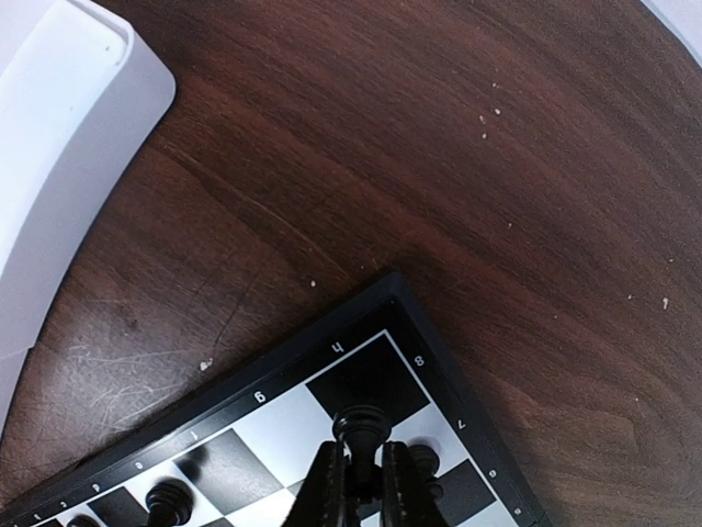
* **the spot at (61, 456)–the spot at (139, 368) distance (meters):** 0.08
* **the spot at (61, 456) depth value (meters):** 0.13
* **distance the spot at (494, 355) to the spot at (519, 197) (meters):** 0.06
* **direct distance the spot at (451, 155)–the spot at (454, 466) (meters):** 0.12
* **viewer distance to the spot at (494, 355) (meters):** 0.14
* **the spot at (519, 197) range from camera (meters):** 0.14
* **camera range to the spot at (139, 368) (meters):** 0.13
